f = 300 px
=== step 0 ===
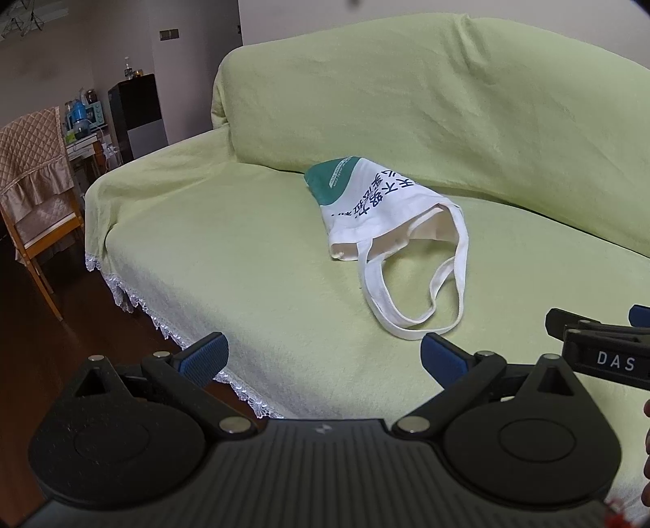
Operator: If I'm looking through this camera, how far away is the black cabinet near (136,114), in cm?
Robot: ~153.9cm
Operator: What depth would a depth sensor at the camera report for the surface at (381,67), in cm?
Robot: ~63.8cm
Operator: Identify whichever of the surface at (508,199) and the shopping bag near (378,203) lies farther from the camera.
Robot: The surface at (508,199)
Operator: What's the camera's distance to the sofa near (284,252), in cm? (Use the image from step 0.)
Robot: ~55.8cm
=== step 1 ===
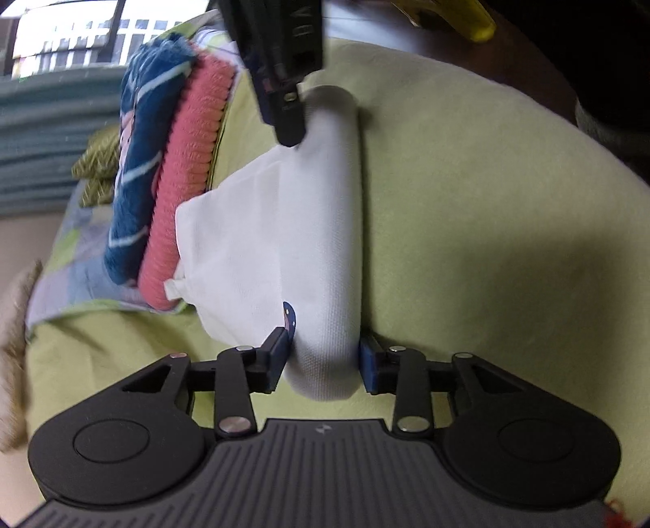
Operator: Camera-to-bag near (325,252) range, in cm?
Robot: ~13.9cm
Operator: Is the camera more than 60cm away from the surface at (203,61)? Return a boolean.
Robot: False
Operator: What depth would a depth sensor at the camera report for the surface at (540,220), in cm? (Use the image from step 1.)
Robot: ~8.7cm
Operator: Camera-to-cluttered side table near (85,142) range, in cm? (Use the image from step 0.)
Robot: ~144.9cm
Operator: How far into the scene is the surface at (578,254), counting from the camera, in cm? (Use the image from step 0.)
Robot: ~48.0cm
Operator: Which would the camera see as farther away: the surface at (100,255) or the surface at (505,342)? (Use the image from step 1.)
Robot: The surface at (100,255)
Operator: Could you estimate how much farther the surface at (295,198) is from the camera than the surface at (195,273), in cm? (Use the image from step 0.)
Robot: ~22.2cm
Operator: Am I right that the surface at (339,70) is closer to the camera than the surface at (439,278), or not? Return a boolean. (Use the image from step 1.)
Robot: False
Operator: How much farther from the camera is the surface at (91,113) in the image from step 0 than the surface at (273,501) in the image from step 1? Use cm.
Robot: 191.1cm
